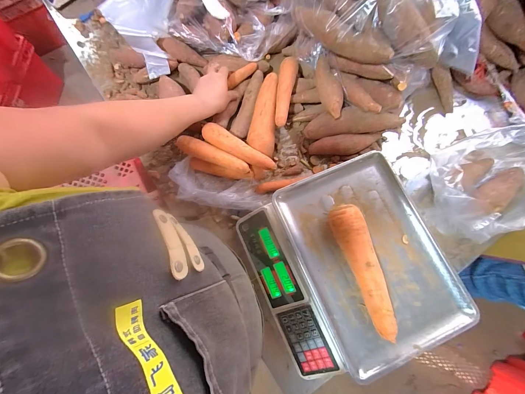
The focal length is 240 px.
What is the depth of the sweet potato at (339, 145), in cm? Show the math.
Endpoints: (309, 145), (372, 144)
Actual span ≈ 14.9 cm
Apparent span = √((372 - 309)² + (145 - 144)²) = 63 px
Distance = focal length · actual span / apparent span = 240 · 14.9 / 63 = 56.8 cm
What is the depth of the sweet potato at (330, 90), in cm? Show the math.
Endpoints: (320, 55), (338, 118)
Actual span ≈ 14.8 cm
Apparent span = √((338 - 320)² + (118 - 55)²) = 66 px
Distance = focal length · actual span / apparent span = 240 · 14.8 / 66 = 53.8 cm
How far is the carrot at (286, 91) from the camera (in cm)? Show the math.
Endpoints: (290, 56), (276, 126)
Actual span ≈ 16.6 cm
Apparent span = √((290 - 276)² + (126 - 56)²) = 71 px
Distance = focal length · actual span / apparent span = 240 · 16.6 / 71 = 56.1 cm
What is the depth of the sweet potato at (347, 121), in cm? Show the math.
Endpoints: (302, 131), (404, 119)
Actual span ≈ 24.3 cm
Apparent span = √((404 - 302)² + (131 - 119)²) = 103 px
Distance = focal length · actual span / apparent span = 240 · 24.3 / 103 = 56.6 cm
